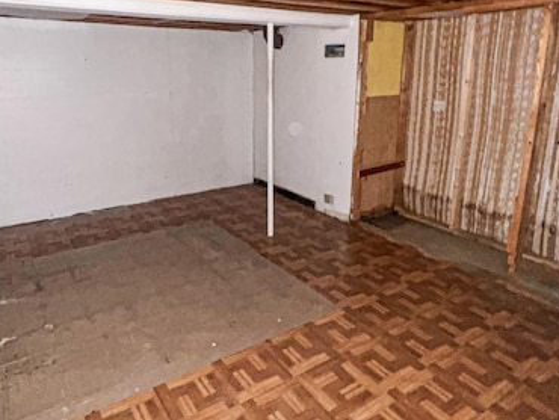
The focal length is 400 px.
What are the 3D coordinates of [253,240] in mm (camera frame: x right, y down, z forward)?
(-272, 274, 3987)

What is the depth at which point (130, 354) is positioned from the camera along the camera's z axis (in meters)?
2.47

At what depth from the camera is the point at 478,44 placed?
3651 millimetres

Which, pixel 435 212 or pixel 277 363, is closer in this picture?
pixel 277 363

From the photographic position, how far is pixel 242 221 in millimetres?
4493

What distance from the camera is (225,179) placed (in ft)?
18.6

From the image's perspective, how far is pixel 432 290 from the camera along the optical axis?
10.6ft

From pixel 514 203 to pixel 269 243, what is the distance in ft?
7.22

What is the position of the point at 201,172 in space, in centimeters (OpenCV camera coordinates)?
(-108, -54, 543)

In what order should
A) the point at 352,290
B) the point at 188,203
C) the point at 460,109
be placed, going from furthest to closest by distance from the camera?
the point at 188,203 > the point at 460,109 > the point at 352,290

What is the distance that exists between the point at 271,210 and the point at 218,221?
75 cm

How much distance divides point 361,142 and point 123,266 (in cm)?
262

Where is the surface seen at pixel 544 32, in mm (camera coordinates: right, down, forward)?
(1957, -1332, 2947)

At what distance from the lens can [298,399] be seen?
2206mm

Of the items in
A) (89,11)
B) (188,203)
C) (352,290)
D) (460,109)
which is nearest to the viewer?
(89,11)

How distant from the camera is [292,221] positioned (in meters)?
4.50

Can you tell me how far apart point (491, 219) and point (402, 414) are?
245cm

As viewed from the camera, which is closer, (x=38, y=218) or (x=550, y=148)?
(x=550, y=148)

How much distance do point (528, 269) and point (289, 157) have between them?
2747mm

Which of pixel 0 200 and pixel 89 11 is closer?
pixel 89 11

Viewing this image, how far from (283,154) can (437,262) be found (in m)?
2.35

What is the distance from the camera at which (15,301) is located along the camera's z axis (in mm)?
2899

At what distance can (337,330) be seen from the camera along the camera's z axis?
8.97ft
